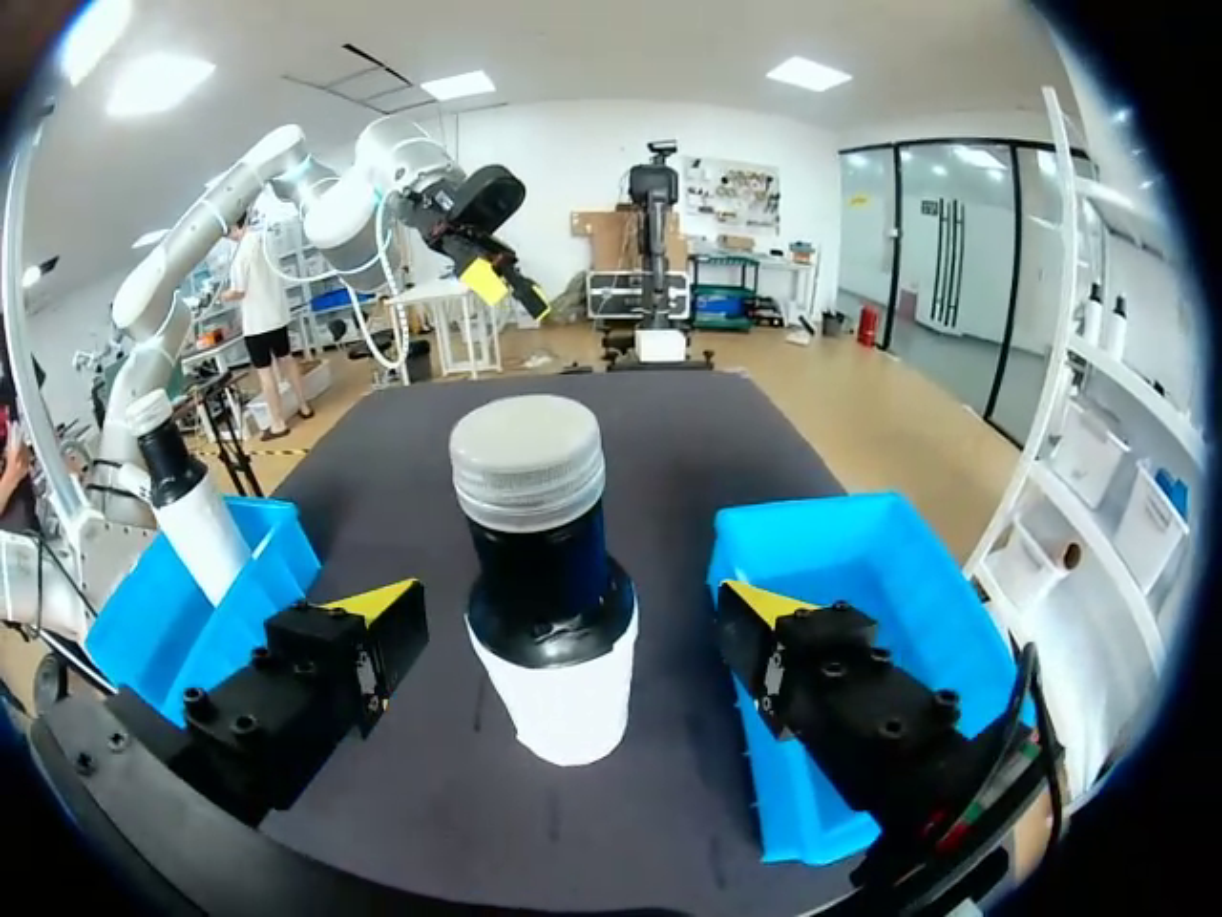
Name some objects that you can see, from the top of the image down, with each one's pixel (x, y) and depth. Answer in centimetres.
- white pegboard: [728, 193], 350.8 cm
- brown cardboard box: [613, 234], 353.1 cm
- blue plastic bin: [331, 300], 339.2 cm
- red fire extinguisher: [867, 318], 329.8 cm
- white table: [484, 348], 277.1 cm
- black and white bottle: [552, 618], 11.2 cm

